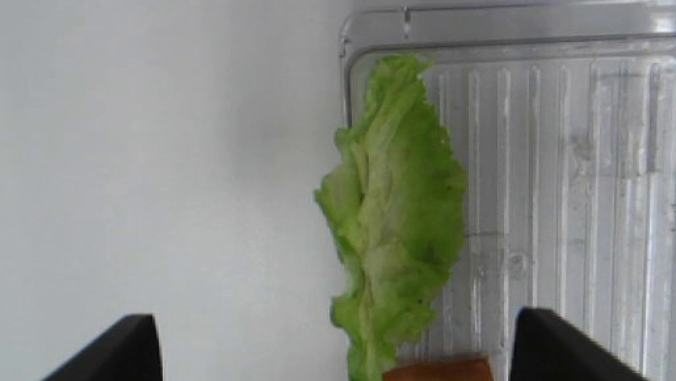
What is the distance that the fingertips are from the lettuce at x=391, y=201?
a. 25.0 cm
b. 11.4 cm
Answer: b
